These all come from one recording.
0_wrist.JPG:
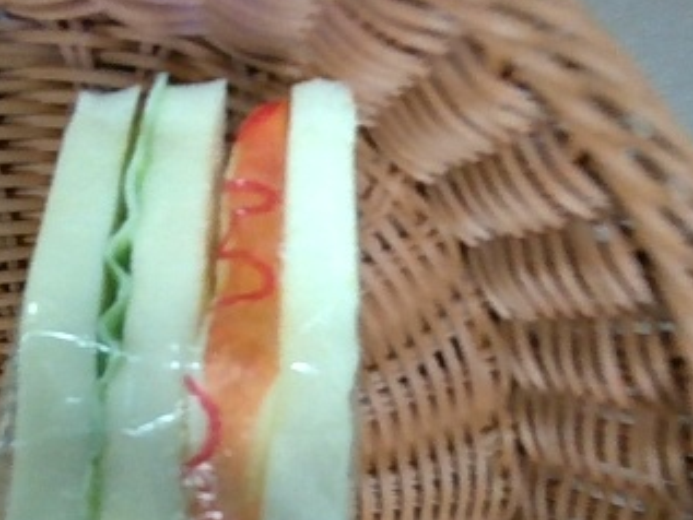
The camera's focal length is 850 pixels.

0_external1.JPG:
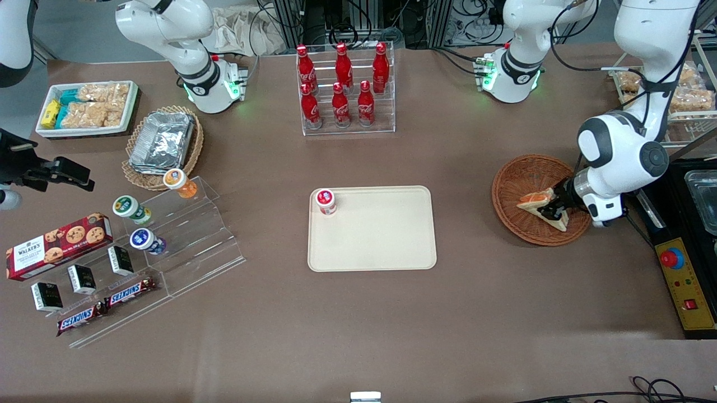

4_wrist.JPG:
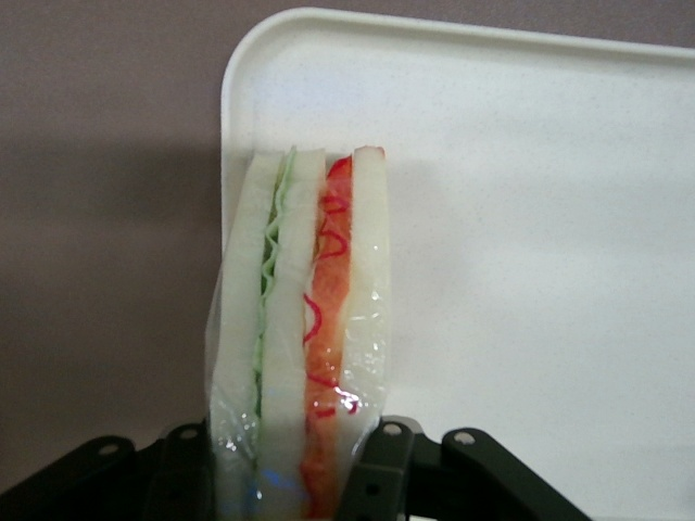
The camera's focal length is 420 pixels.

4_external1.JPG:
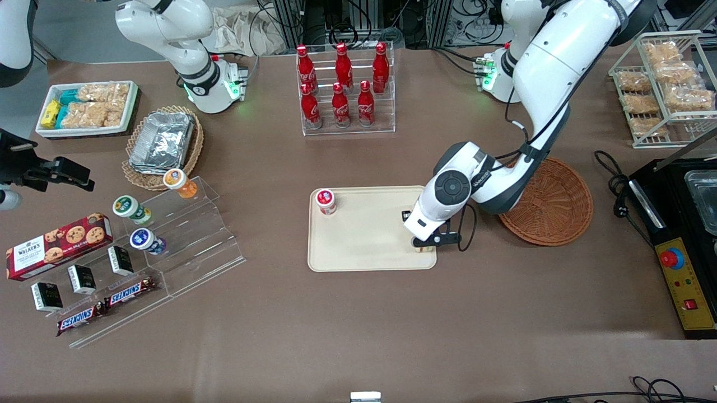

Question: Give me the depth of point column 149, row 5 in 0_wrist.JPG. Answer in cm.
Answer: Close to 15.8 cm.

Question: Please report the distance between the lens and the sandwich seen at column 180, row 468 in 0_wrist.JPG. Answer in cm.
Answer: Maybe 10.3 cm.

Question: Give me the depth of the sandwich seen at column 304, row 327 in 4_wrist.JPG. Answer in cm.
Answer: Approximately 10.5 cm.

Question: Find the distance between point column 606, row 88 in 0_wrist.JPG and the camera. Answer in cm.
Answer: Maybe 14.1 cm.

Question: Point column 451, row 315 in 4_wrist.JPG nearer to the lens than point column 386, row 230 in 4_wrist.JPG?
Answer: no

